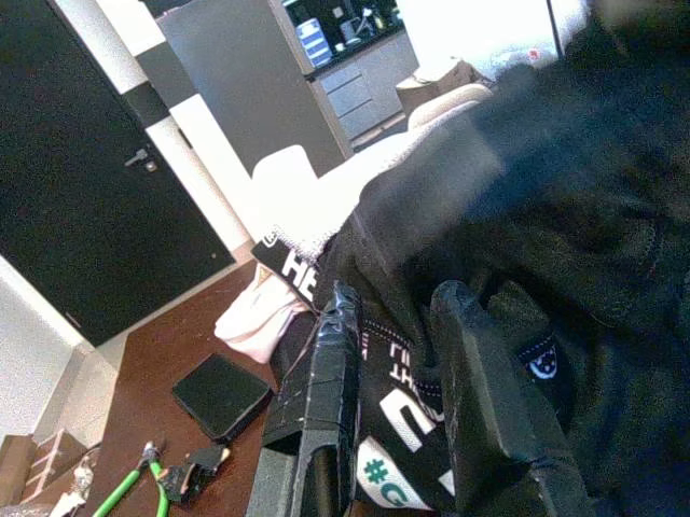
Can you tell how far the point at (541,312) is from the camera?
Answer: 14.6 cm
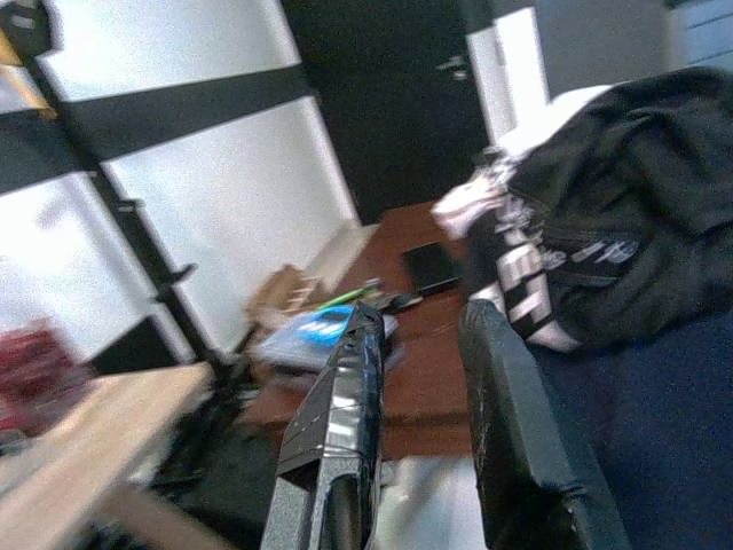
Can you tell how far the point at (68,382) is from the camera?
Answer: 62.4 cm
